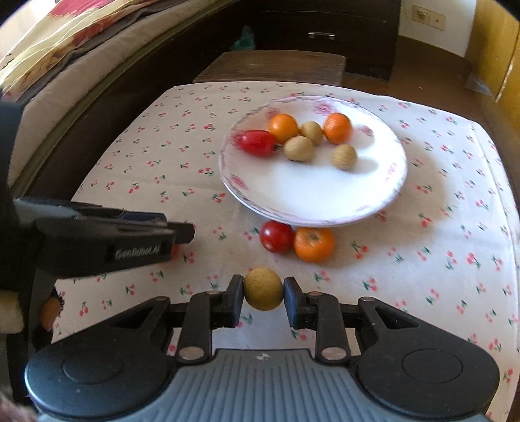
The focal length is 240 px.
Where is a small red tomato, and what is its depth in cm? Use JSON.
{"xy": [276, 236], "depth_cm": 19.1}
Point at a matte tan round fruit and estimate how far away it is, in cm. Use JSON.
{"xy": [263, 292], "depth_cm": 13.2}
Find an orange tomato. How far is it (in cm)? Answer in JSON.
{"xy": [313, 244], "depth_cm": 18.3}
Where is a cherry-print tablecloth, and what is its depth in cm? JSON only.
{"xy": [422, 260], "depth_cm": 17.9}
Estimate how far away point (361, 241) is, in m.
0.198
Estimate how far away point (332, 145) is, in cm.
24.9
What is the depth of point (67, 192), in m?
0.292
